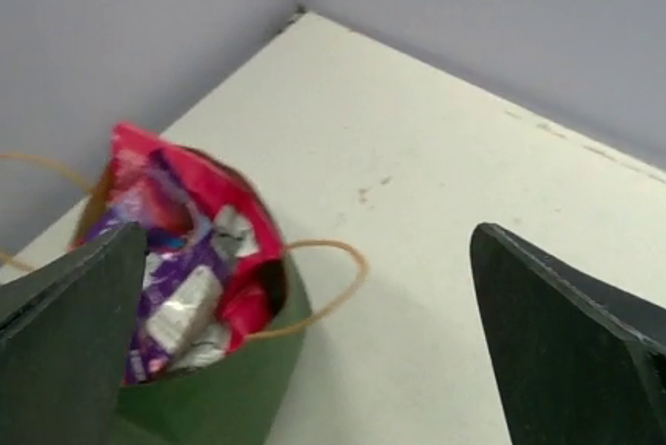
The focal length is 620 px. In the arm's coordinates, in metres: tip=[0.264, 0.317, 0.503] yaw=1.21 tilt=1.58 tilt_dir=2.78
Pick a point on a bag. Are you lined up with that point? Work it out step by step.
Bag: pixel (214, 431)
Going straight down, the gripper lands: below the picture
Gap right in the picture ~ -0.122 m
Gap up in the picture ~ 0.064 m
Picture right, in the arm's axes = (cos(yaw), sin(yaw)) = (cos(1.21), sin(1.21)) = (0.353, 0.936)
Picture up, in the arm's axes = (-sin(yaw), cos(yaw)) = (-0.936, 0.353)
Move = gap right * picture right + gap up * picture up = -0.122 * (0.353, 0.936) + 0.064 * (-0.936, 0.353) = (-0.103, -0.092) m
Target = tip + move = (0.264, 0.317) + (-0.103, -0.092) = (0.161, 0.225) m
Length of the move = sqrt((-0.103)**2 + (-0.092)**2) = 0.138 m
Lined up (within 0.02 m)? 0.138 >= 0.02, so no
